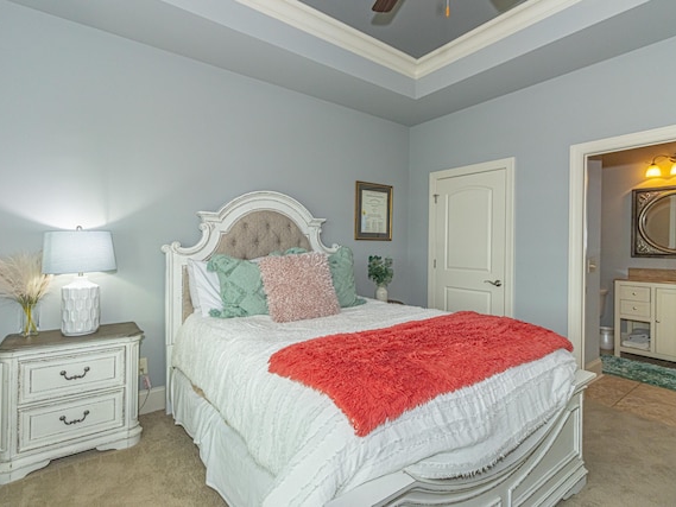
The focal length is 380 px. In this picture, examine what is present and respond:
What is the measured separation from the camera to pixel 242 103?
3.07 meters

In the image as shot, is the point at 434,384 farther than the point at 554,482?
No

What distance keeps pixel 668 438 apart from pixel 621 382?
1072 mm

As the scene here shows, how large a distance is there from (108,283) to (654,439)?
3629 millimetres

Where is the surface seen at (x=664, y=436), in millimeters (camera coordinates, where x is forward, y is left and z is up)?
(2374, -2081, -1165)

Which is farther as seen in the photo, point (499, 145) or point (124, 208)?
point (499, 145)

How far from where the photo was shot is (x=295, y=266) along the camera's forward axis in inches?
97.8

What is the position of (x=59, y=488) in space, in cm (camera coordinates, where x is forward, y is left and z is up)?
(185, 134, -113)

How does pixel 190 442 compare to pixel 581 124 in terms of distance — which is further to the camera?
pixel 581 124

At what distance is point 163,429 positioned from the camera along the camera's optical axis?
244 cm

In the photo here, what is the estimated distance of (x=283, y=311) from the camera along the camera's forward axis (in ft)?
7.49

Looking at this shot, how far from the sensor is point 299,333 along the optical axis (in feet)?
6.46

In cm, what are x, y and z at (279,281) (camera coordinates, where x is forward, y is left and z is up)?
(237, 36, -18)

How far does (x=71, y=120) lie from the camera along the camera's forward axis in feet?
7.88

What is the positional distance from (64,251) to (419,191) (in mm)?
3237

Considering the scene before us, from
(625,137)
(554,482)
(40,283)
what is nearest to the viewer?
(554,482)

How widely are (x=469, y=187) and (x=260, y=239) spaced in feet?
6.84

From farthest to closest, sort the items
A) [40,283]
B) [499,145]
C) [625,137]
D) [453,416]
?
[499,145] → [625,137] → [40,283] → [453,416]

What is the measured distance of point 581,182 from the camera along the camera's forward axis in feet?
9.47

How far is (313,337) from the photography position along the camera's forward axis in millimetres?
1864

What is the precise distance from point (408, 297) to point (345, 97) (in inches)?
87.2

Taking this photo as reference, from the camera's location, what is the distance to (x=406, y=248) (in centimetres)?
428

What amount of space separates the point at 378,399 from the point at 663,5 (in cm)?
269
